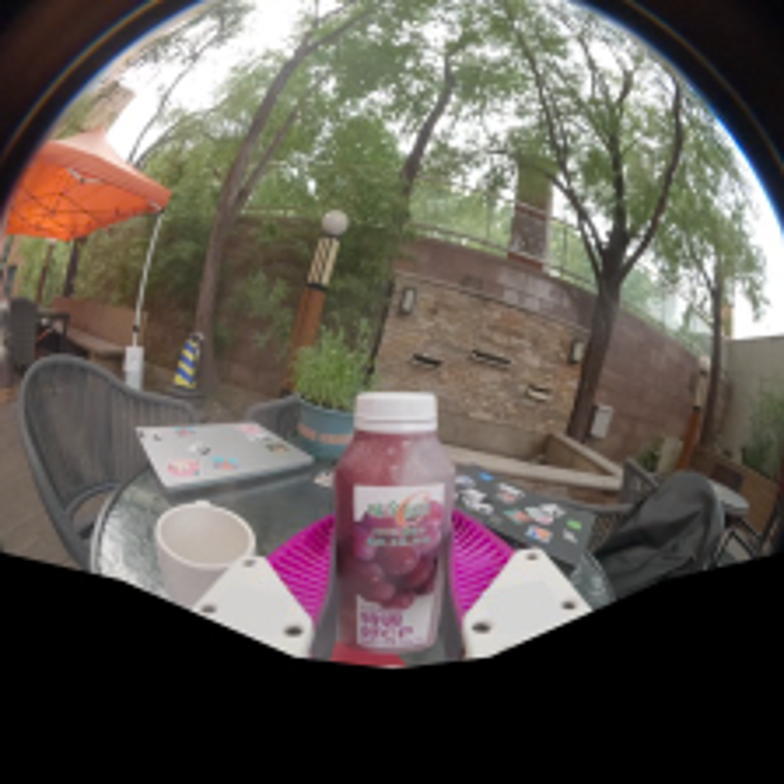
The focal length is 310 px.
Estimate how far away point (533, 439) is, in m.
3.465
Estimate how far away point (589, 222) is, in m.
2.765
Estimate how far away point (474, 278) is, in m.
3.210
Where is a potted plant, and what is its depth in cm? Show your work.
Pixel: (330, 372)
Opposite edges: (299, 392), (358, 392)
Size in the image = 358 - 299 = 59 px
Actual size ≈ 13.2 cm
Depth = focal length * actual size / size in the image = 310 * 13.2 / 59 = 69.4 cm
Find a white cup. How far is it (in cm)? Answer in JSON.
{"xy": [197, 544], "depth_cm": 22.3}
